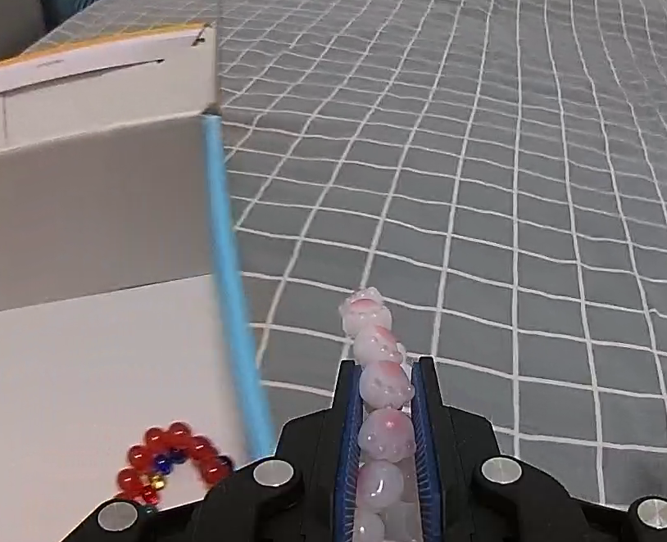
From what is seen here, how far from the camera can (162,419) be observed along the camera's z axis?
25.9 centimetres

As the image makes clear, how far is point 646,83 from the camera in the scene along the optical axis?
59.3cm

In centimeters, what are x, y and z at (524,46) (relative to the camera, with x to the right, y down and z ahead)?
(27.2, -32.9, 64.5)

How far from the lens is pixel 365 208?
1.241 feet

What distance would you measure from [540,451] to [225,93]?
1.551ft

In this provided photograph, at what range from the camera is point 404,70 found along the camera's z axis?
1.887 ft

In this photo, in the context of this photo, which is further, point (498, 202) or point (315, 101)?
point (315, 101)

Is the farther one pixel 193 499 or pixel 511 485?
pixel 193 499

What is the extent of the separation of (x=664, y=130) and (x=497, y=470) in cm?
61.2

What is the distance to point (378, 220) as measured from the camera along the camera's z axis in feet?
1.21

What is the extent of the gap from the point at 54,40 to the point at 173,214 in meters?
0.65

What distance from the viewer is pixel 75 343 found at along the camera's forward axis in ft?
0.95

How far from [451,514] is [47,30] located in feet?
3.37

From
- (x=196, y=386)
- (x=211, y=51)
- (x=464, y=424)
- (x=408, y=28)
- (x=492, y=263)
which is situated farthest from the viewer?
(x=408, y=28)

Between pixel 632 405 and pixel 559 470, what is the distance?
2.64 inches

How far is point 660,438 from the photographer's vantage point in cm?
23.7

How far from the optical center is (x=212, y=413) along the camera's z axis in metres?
0.26

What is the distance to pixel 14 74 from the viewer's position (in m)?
0.40

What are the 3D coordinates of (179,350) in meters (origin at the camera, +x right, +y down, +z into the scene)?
(-0.092, 0.047, 0.290)

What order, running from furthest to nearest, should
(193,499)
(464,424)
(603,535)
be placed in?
1. (193,499)
2. (464,424)
3. (603,535)

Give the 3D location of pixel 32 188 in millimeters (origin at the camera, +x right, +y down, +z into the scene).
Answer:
(-172, -45, 248)

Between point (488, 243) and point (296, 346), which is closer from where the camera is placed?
point (296, 346)

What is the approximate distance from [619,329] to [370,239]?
0.602 ft
